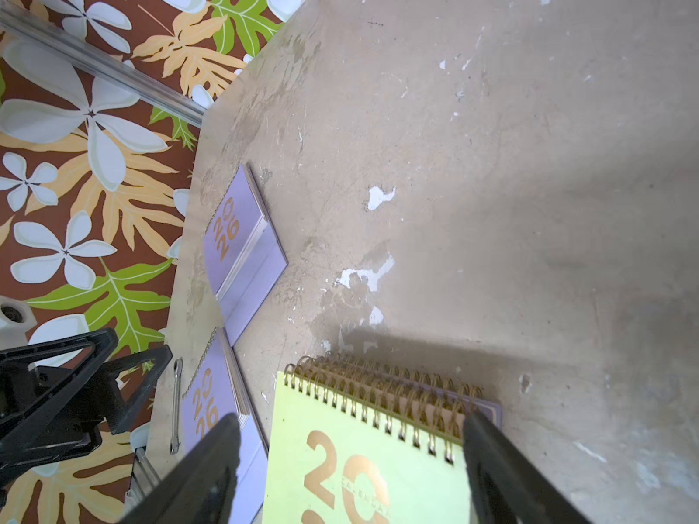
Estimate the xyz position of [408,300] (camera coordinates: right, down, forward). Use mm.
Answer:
(45, 28, 225)

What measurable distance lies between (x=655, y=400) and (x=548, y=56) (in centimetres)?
18.7

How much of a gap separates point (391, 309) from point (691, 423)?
0.158 m

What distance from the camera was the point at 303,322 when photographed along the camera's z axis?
0.307 m

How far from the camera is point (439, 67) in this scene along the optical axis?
9.54 inches

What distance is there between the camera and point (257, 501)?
1.002 ft

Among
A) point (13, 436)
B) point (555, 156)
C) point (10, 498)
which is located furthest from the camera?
point (10, 498)

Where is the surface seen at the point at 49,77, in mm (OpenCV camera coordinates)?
(-585, -335, 572)

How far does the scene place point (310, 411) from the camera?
0.196 m

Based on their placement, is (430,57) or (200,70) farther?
(200,70)

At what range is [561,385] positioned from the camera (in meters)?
0.152

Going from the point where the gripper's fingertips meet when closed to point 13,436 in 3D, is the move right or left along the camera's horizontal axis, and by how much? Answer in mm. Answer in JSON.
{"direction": "left", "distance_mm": 224}

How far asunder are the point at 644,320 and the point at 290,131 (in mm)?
390

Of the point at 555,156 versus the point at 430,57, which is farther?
the point at 430,57

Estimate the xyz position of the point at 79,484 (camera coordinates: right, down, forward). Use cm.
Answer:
(-51.1, 39.3, 55.7)

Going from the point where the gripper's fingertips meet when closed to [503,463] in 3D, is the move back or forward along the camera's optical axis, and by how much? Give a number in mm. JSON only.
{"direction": "back", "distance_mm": 24}

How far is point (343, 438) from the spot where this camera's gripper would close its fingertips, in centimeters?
8.9

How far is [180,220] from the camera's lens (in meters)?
0.724

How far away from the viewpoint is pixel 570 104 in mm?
171

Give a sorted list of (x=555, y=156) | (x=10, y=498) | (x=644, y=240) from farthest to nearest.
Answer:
(x=10, y=498) > (x=555, y=156) > (x=644, y=240)

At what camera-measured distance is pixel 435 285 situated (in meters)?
0.211

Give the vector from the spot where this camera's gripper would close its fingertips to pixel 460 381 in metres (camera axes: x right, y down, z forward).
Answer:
(0.070, 0.020, 0.092)

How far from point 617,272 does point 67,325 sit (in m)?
0.799

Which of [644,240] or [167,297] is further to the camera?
[167,297]

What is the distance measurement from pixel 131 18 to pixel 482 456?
782 millimetres

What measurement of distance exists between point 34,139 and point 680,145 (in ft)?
2.850

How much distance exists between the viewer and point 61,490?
21.20 inches
